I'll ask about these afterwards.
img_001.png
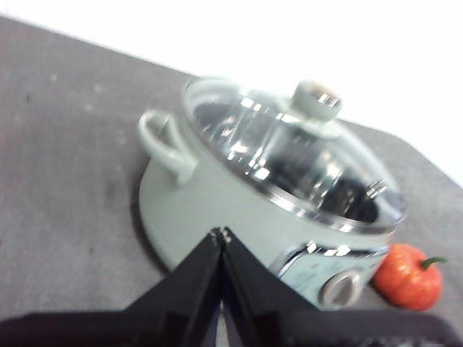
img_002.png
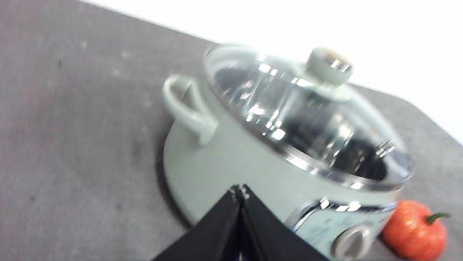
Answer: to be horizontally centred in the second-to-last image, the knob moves left.
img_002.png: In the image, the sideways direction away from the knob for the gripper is left.
